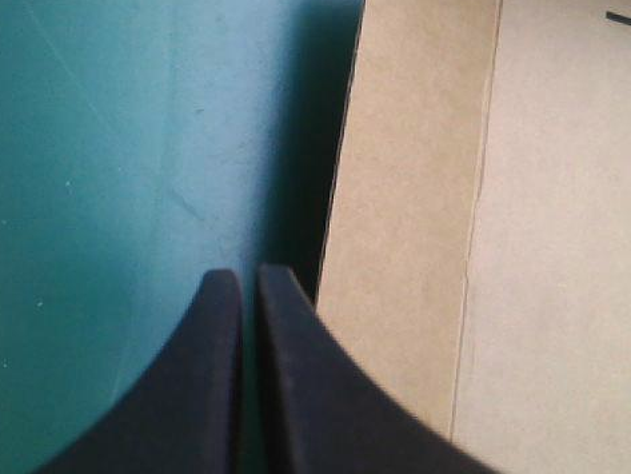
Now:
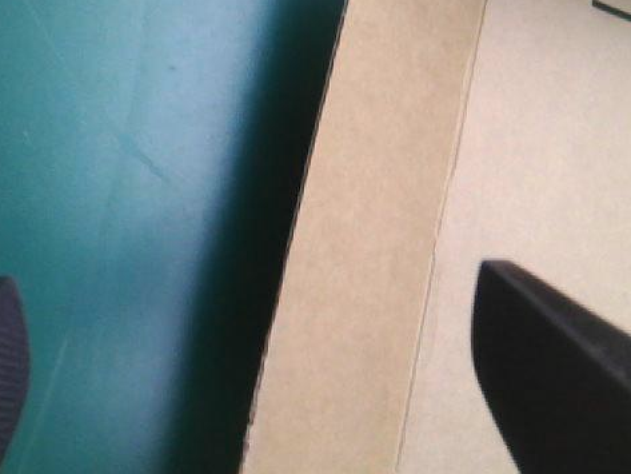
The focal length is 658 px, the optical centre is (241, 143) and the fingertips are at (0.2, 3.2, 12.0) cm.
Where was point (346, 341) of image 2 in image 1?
[383, 367]
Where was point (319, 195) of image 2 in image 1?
[345, 227]
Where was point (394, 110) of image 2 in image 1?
[414, 137]
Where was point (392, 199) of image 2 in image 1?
[420, 225]
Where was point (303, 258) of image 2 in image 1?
[334, 289]
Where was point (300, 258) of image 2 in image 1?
[331, 289]
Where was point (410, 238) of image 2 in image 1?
[440, 261]
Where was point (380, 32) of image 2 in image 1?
[393, 64]
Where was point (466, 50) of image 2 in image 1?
[482, 72]
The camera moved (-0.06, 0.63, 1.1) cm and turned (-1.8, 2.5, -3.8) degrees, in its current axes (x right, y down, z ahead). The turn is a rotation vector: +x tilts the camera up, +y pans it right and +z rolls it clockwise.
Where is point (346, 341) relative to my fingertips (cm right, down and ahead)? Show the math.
In image 1: (383, 367)
Lens distortion: small
Without the rotation = (383, 367) rotated by (1.8, -2.5, 3.8) degrees = (338, 350)
Disparity in y = 350 - 341 = 9 px, too small to triangulate
Depth ~ 24.2 cm
Right of the camera = (x - centre x) * depth / focal length = (346 - 241) * 24.2 / 658 = 3.9 cm
Down from the camera = (y - centre y) * depth / focal length = (341 - 143) * 24.2 / 658 = 7.3 cm
From the fingertips = (right, down, depth) - fingertips = (3.9, 7.3, 24.2) - (0.2, 3.2, 12.0) = (3.7, 4.1, 12.2) cm
Would closing now pinch that exact spot? no
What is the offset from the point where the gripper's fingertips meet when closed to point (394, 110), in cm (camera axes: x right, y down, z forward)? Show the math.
In image 1: (414, 137)
Lens distortion: small
Without the rotation = (414, 137) rotated by (1.8, -2.5, 3.8) degrees = (384, 127)
Disparity in y = 127 - 110 = 17 px
Pixels from centre = 127 - 143 = -16 px
Depth = (focal length * move down - pixels from centre * move ahead) / disparity = (658 * 0.63 - (-16) * 1.1) / 17 = (414.54 - (-17.6)) / 17 = 432.14 / 17 = 25.4 cm
Right of the camera = (x - centre x) * depth / focal length = (394 - 241) * 25.4 / 658 = 5.9 cm
Down from the camera = (y - centre y) * depth / focal length = (110 - 143) * 25.4 / 658 = -1.3 cm
From the fingertips = (right, down, depth) - fingertips = (5.9, -1.3, 25.4) - (0.2, 3.2, 12.0) = (5.7, -4.5, 13.4) cm
Would closing now pinch that exact spot? no
